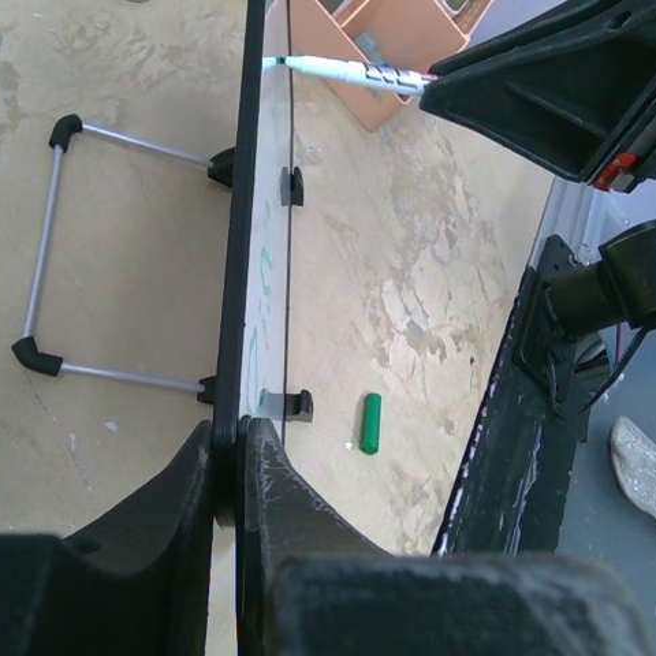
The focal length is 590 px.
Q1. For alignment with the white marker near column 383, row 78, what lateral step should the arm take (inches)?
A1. About 2.4 inches right.

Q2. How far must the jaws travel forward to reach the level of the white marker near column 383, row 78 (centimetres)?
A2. I'd say 18.6 centimetres.

